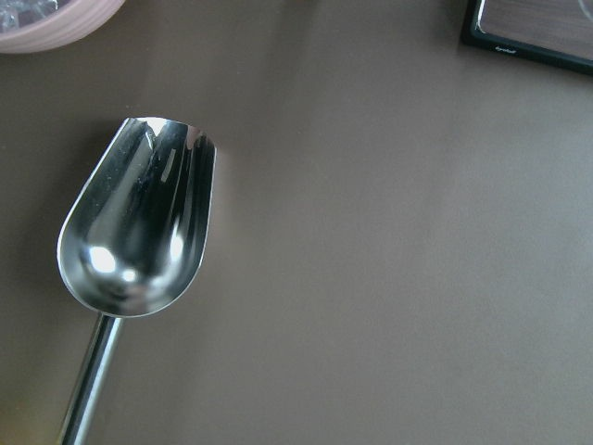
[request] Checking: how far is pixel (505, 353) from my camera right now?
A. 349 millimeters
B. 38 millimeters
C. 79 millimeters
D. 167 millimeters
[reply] A
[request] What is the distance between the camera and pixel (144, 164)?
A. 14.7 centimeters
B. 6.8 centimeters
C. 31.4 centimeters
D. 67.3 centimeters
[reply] C
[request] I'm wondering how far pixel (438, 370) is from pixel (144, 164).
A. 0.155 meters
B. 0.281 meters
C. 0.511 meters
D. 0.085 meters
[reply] B
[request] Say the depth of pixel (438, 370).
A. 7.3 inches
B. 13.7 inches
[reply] B
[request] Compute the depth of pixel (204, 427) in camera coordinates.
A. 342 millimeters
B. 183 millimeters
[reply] A
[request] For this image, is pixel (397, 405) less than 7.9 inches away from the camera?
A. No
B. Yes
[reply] A
